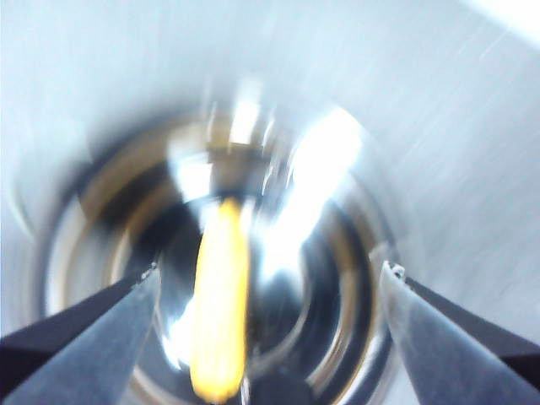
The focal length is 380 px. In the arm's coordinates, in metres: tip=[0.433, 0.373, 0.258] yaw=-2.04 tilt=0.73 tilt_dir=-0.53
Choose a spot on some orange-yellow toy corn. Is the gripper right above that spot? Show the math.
Orange-yellow toy corn: at (217, 308)
Spot straight below the gripper: (262, 314)
Error right in the picture ≈ -0.033 m
Error up in the picture ≈ 0.001 m
Picture right, in the arm's axes = (cos(yaw), sin(yaw)) = (cos(-2.04), sin(-2.04)) = (-0.452, -0.892)
Picture up, in the arm's axes = (-sin(yaw), cos(yaw)) = (0.892, -0.452)
Move = error right × picture right + error up × picture up = -0.033 × (-0.452, -0.892) + 0.001 × (0.892, -0.452) = (0.016, 0.029) m
Goal = tip + move = (0.433, 0.373) + (0.016, 0.029) = (0.449, 0.402) m
Distance to move = √(0.016² + 0.029²) = 0.033 m
Lined up (within 0.02 m)? 0.033 ≥ 0.02, so no
